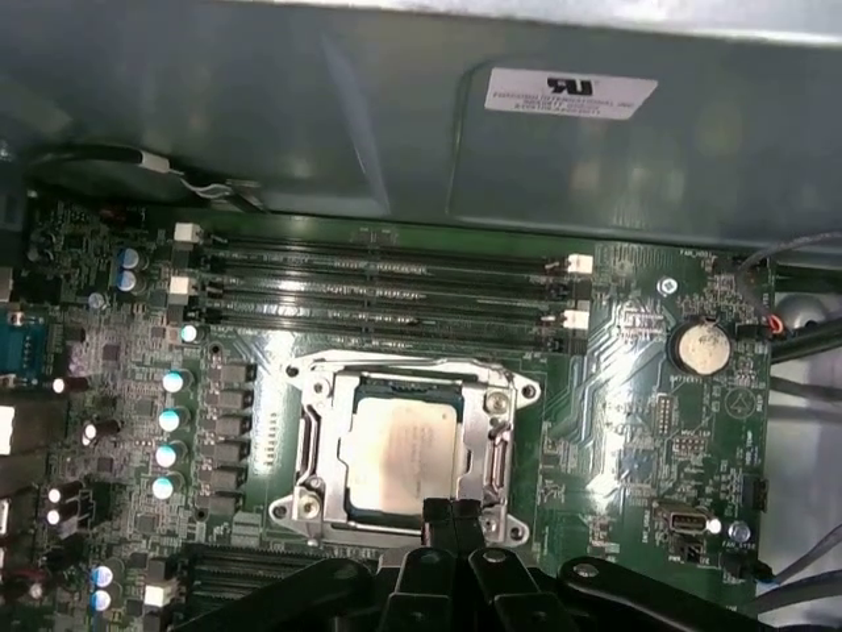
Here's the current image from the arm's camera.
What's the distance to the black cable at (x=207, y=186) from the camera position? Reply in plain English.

Estimated at 18.8 cm.

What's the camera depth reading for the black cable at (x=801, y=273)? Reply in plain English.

Estimated at 22.0 cm.

